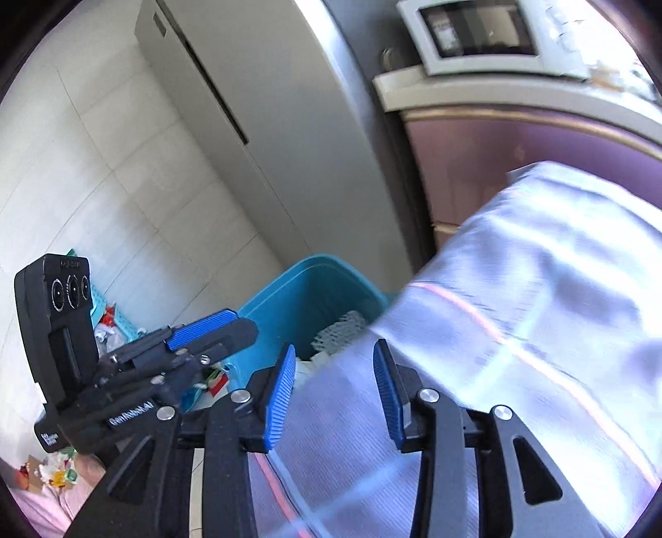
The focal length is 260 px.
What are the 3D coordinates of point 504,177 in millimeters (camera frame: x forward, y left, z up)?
(409, -364, 230)

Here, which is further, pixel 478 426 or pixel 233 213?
pixel 233 213

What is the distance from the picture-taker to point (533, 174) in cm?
20.5

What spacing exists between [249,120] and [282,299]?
0.641 metres

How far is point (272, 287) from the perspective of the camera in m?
0.362

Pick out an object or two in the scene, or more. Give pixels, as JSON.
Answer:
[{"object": "light counter", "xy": [497, 93]}, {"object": "small green basket", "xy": [99, 306]}]

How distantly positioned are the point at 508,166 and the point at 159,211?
1.365 m

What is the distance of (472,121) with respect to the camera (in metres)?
0.367

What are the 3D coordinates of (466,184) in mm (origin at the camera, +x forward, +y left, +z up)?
(496, -312, 237)

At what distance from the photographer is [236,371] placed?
0.285 metres

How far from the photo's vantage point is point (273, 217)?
1.113 meters

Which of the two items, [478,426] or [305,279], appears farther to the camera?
[305,279]

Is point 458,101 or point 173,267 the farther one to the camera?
point 173,267

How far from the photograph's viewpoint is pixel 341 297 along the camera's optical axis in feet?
1.264

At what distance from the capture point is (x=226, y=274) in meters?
1.347

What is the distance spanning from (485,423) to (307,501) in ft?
0.373

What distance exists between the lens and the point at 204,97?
0.666m

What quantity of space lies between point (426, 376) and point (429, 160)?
0.550 meters
